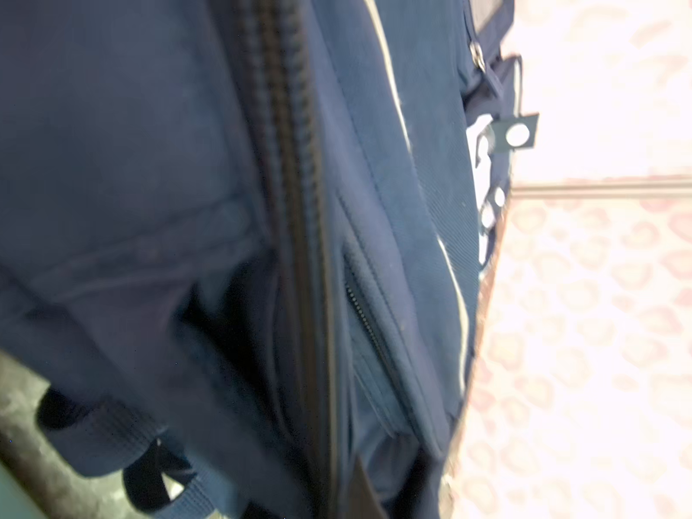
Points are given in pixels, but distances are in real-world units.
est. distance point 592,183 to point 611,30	0.400 m
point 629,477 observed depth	0.619 m
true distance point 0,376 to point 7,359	0.006 m
